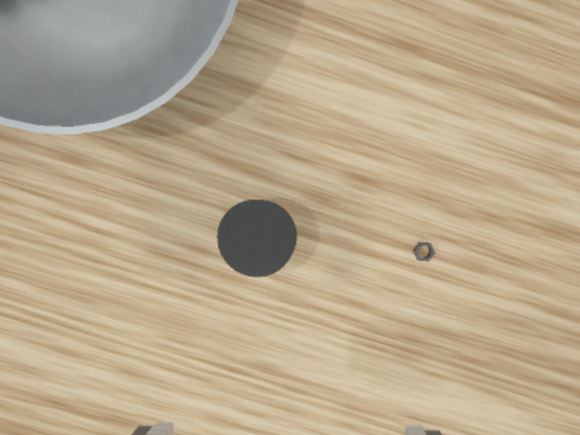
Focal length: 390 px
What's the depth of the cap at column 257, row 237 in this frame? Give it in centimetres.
Roughly 19.4 centimetres.

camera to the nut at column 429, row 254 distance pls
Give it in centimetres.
Roughly 20.3 centimetres.

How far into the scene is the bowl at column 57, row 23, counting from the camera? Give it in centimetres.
Roughly 21.4 centimetres.

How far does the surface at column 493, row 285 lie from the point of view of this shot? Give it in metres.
Roughly 0.204 metres.

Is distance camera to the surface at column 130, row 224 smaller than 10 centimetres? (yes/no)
No.

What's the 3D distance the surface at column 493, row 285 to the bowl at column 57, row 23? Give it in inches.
Roughly 10.2 inches.

